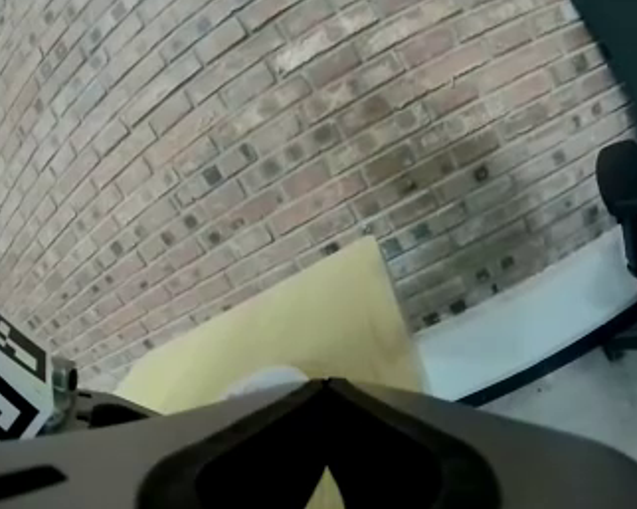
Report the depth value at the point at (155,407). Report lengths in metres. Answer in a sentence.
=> Along the camera's viewing axis, the point at (155,407) is 0.382m out.
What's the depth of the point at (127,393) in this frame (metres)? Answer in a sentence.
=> The distance from the camera to the point at (127,393) is 0.490m.
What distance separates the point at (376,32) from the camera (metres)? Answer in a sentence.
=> The distance from the camera to the point at (376,32) comes out to 0.500m.
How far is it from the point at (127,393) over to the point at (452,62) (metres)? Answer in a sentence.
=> A straight line from the point at (127,393) to the point at (452,62) would be 0.913m long.
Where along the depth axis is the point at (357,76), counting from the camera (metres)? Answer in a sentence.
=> From the look of it, the point at (357,76) is 0.541m from the camera.
